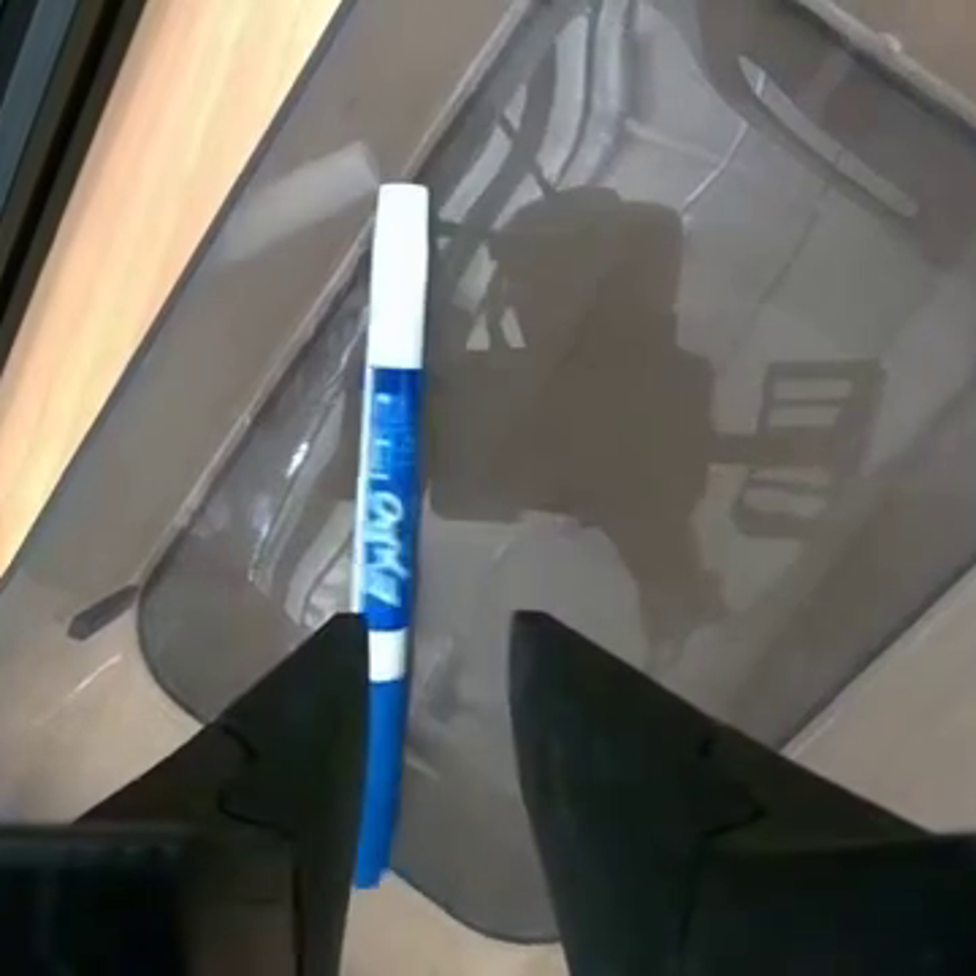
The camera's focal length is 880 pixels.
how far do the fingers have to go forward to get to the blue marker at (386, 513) 2.1 in
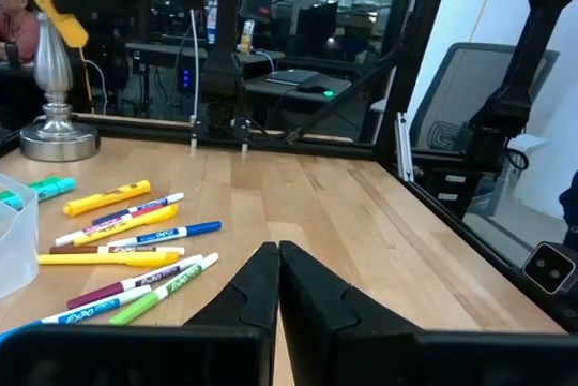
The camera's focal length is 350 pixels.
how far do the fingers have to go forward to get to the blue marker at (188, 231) 11.2 in
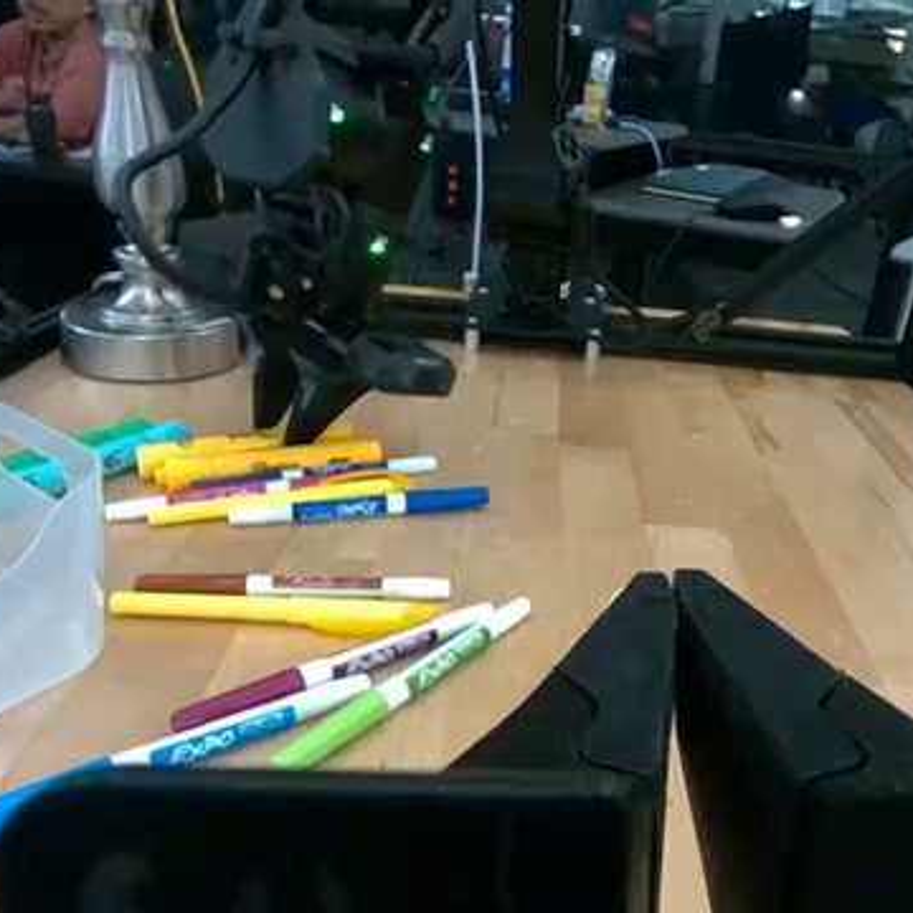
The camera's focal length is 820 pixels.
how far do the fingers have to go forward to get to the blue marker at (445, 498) 13.1 in
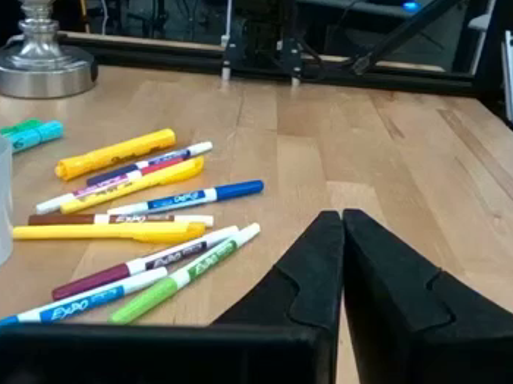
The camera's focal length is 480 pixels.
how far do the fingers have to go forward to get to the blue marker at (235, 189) 11.5 in
